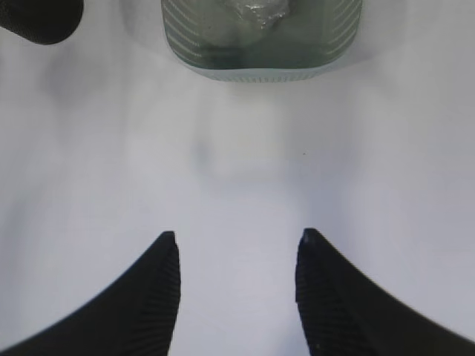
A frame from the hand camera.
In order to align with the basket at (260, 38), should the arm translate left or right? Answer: right
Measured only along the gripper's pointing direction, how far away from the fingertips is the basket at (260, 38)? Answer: around 281 millimetres
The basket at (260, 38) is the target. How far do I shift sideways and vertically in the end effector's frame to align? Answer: 30 millimetres right, 37 millimetres up
